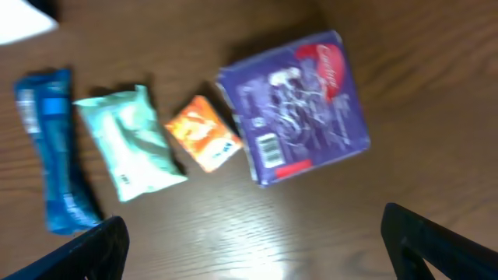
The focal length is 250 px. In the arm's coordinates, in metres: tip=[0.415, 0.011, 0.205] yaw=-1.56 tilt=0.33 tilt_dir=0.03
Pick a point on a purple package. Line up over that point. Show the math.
Purple package: pixel (296, 105)
Spot straight below the gripper: (248, 157)
Offset right in the picture ~ 0.047 m
Offset up in the picture ~ 0.053 m
Picture right, in the arm's axes = (cos(yaw), sin(yaw)) = (cos(-1.56), sin(-1.56)) = (0.011, -1.000)
Picture up, in the arm's axes = (-sin(yaw), cos(yaw)) = (1.000, 0.011)
Move = offset right * picture right + offset up * picture up = 0.047 * (0.011, -1.000) + 0.053 * (1.000, 0.011) = (0.054, -0.046) m
Target = tip + move = (0.415, 0.011) + (0.054, -0.046) = (0.469, -0.035) m
Length of the move = sqrt(0.054**2 + (-0.046)**2) = 0.071 m
Lined up to begin with (within 0.02 m)? 0.071 >= 0.02, so no
